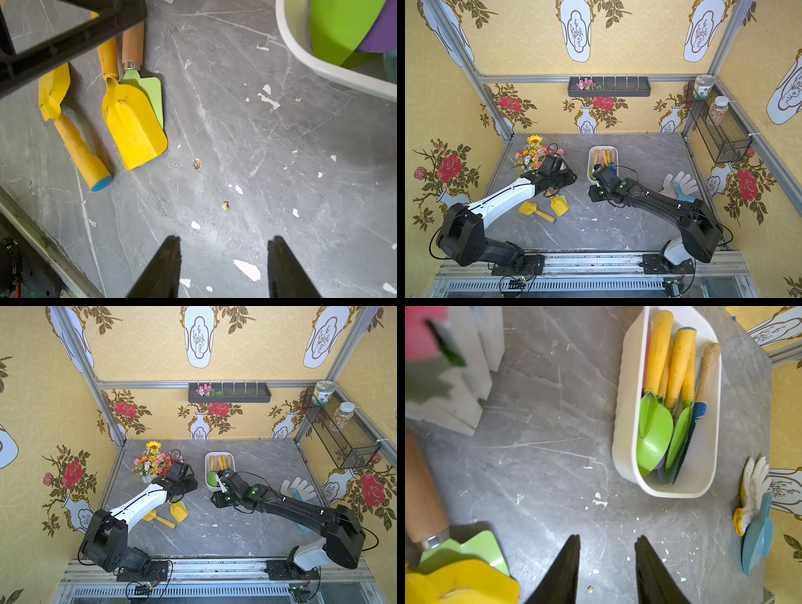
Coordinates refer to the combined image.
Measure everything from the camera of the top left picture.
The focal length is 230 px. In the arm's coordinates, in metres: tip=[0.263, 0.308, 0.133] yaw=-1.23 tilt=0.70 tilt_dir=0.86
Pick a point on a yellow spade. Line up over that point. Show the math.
Yellow spade: pixel (134, 124)
Going straight down, the gripper lands at: (273, 195)
Error right in the picture ≈ -0.145 m
Error up in the picture ≈ 0.064 m
Picture right, in the arm's axes = (cos(yaw), sin(yaw)) = (cos(-1.23), sin(-1.23)) = (0.334, -0.942)
Picture up, in the arm's axes = (-sin(yaw), cos(yaw)) = (0.942, 0.334)
Move = error right × picture right + error up × picture up = -0.145 × (0.334, -0.942) + 0.064 × (0.942, 0.334) = (0.012, 0.158) m
Target = tip + move = (0.263, 0.308) + (0.012, 0.158) = (0.275, 0.466) m
Length of the move = √(0.012² + 0.158²) = 0.158 m
Lined up before moving (within 0.02 m)? 0.158 ≥ 0.02, so no
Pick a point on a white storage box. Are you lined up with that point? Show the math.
White storage box: pixel (341, 77)
Going straight down, the gripper lands at: (273, 195)
Error right in the picture ≈ 0.054 m
Error up in the picture ≈ 0.080 m
Picture right, in the arm's axes = (cos(yaw), sin(yaw)) = (cos(-1.23), sin(-1.23)) = (0.334, -0.942)
Picture up, in the arm's axes = (-sin(yaw), cos(yaw)) = (0.942, 0.334)
Move = error right × picture right + error up × picture up = 0.054 × (0.334, -0.942) + 0.080 × (0.942, 0.334) = (0.093, -0.024) m
Target = tip + move = (0.263, 0.308) + (0.093, -0.024) = (0.356, 0.284) m
Length of the move = √(0.093² + (-0.024)²) = 0.096 m
Lined up (within 0.02 m)? 0.096 ≥ 0.02, so no
